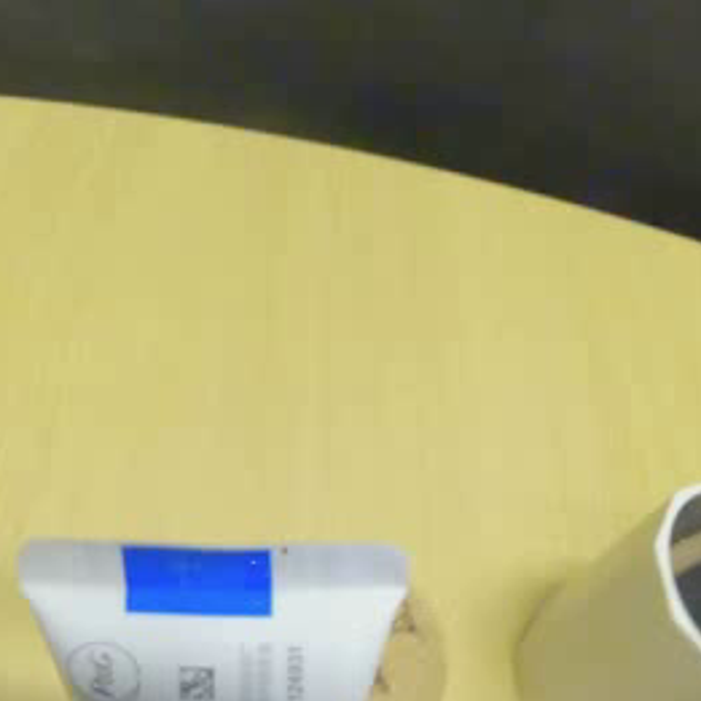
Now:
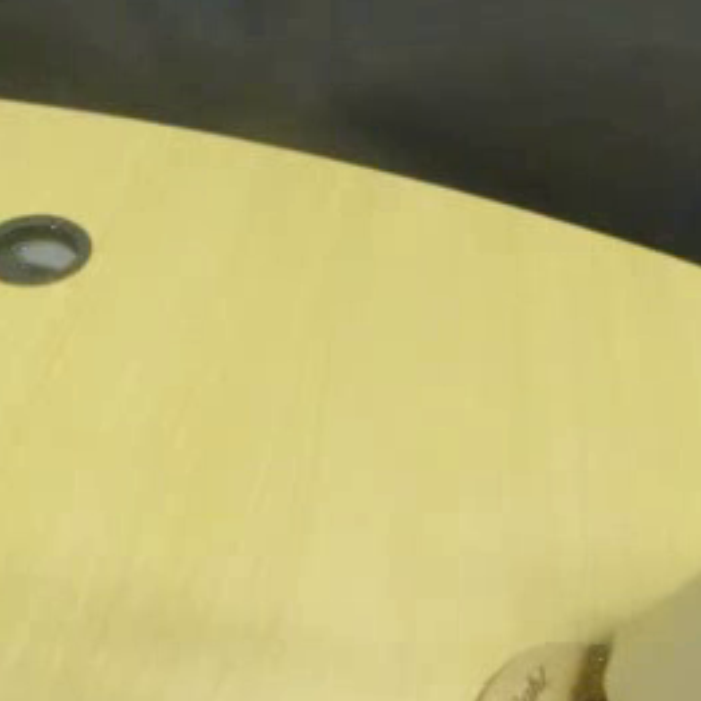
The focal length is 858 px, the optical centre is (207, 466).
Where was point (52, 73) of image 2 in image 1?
out of view
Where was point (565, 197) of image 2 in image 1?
[354, 131]
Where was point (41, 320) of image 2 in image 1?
out of view
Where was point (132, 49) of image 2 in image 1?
out of view
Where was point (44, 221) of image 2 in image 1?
out of view
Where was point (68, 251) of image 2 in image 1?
out of view
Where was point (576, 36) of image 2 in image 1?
out of view
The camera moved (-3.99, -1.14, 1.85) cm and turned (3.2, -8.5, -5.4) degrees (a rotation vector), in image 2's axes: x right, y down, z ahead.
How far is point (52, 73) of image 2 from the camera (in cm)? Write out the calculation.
Match in image 1: out of view, so can't triangulate
Depth ≈ 59.2 cm
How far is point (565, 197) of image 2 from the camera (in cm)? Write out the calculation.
Match in image 1: (354, 131)
Lens distortion: too large to triangulate
Depth ≈ 55.8 cm
